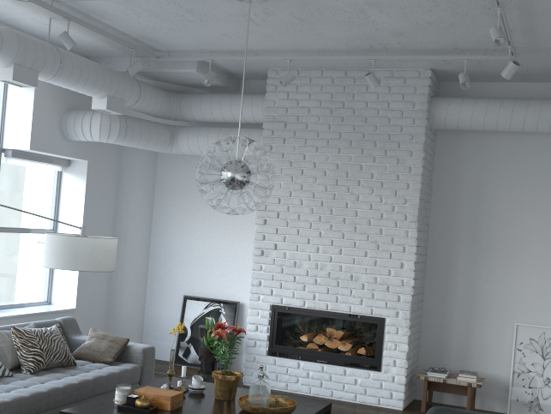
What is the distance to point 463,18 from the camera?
5483 millimetres

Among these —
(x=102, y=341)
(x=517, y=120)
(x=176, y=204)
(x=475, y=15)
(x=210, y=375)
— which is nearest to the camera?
(x=475, y=15)

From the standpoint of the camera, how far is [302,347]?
7.47m

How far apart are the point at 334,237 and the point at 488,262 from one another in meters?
1.54

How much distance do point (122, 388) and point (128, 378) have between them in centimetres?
124

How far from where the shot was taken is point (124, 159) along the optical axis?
341 inches

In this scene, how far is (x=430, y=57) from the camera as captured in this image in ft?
21.2

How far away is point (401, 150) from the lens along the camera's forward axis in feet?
23.7

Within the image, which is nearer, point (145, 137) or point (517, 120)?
point (517, 120)

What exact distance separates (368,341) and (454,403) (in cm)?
112

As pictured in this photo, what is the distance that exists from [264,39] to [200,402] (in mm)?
3165

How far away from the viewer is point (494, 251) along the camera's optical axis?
7.42m

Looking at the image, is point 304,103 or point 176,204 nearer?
point 304,103

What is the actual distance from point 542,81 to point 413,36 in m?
1.93

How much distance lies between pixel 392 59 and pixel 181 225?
332 cm

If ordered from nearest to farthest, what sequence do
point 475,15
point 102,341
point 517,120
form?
point 475,15 < point 102,341 < point 517,120

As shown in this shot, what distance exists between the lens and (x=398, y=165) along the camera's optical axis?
7.22 metres

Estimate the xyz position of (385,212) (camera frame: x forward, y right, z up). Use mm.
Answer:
(7244, 1049, -50)

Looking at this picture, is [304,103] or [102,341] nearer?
[102,341]

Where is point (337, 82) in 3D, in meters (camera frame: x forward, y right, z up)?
(7.48, 0.61, 1.22)

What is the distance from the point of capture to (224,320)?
8335 mm

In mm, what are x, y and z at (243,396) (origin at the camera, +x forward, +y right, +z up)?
(5066, -212, -1268)

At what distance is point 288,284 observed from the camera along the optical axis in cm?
754
